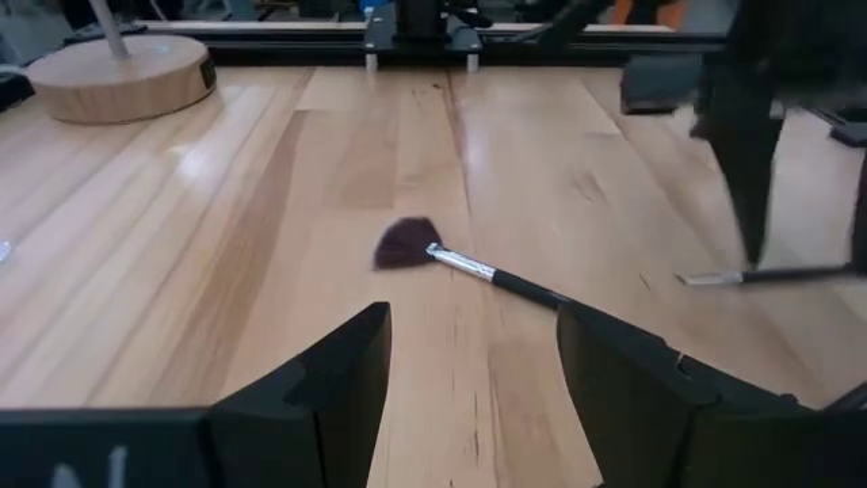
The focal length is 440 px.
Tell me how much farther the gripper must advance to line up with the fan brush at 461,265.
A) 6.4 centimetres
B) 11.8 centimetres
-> B
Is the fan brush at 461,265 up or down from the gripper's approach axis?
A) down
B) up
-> A
